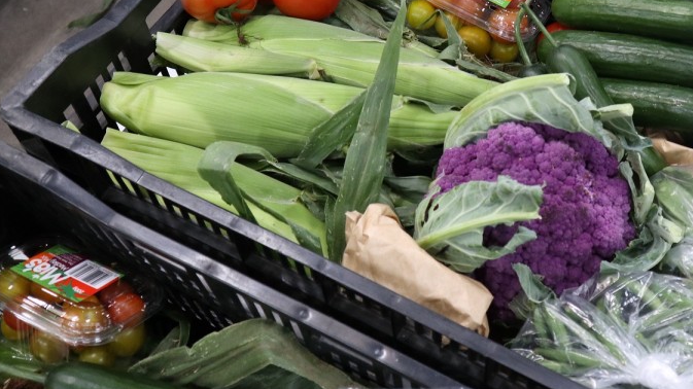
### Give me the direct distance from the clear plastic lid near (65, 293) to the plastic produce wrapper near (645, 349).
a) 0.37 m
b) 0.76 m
a

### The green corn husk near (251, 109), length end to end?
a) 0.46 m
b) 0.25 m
b

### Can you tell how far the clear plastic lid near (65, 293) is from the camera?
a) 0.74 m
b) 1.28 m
a

